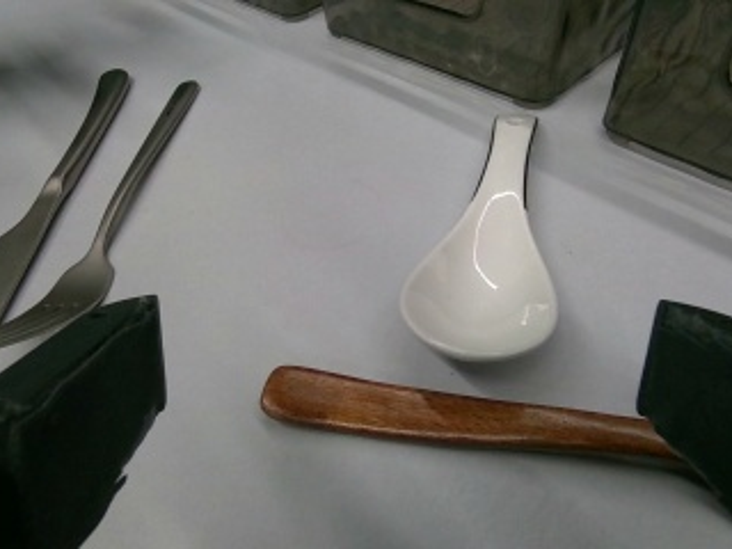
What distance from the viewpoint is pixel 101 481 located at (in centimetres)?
6.6

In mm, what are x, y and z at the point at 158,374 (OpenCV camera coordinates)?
(-34, 16, 81)

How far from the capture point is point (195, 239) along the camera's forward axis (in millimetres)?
192

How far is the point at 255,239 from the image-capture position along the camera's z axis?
0.616ft

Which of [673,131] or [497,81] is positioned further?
[497,81]

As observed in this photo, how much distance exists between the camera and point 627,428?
120 millimetres

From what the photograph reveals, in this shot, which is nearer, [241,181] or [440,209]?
[440,209]

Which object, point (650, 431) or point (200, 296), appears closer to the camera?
point (650, 431)

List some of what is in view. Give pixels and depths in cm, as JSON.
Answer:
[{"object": "white ceramic spoon", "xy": [483, 275], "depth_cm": 15.1}, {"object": "wooden spoon", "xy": [460, 417], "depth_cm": 12.8}]

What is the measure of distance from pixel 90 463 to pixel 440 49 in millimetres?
228

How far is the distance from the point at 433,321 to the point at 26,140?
25.0 centimetres

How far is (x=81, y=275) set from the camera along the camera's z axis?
184mm

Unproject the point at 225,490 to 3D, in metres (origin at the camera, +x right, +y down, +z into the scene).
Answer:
(-0.037, 0.056, 0.128)

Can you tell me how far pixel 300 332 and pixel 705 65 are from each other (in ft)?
0.499

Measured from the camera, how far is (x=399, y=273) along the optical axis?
0.168 m

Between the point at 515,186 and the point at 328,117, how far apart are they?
4.11 inches

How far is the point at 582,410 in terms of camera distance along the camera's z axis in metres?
0.126

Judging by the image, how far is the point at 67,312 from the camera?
0.170 meters
